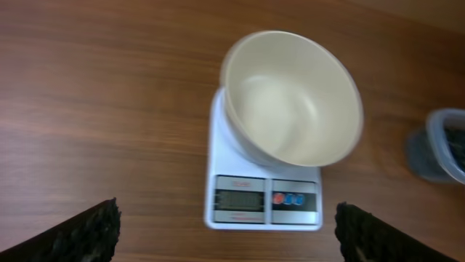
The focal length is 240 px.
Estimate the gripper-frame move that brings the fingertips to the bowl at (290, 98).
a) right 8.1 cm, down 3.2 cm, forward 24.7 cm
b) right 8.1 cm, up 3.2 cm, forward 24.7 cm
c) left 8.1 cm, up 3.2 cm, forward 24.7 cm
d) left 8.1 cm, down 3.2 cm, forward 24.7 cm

a)

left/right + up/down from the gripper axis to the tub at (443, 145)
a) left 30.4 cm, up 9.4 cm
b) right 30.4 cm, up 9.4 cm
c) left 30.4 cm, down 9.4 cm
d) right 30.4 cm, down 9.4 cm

d)

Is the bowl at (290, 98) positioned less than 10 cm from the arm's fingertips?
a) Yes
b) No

b)

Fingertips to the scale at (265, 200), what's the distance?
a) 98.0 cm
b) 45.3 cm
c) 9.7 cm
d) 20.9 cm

d)

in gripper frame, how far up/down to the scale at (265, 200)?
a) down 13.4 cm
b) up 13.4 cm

a)

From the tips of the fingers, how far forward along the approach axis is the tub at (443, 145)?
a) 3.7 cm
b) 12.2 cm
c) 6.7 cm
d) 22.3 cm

d)

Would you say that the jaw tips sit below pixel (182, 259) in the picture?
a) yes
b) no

b)

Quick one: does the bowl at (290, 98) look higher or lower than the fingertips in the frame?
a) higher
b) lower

a)

